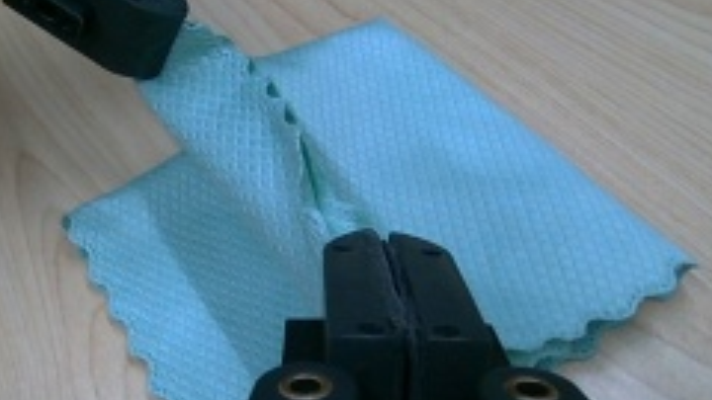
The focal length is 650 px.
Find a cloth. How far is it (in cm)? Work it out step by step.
Location: (443, 164)
Edges: (90, 272), (550, 145)
Apparent size = √((550 − 90)² + (272 − 145)²) = 477 px
True size ≈ 13.9 cm
Distance = focal length × true size ÷ apparent size = 650 × 13.9 ÷ 477 = 18.9 cm
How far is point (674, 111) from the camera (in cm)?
19.6
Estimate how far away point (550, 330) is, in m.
0.154
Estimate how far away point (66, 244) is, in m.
0.195
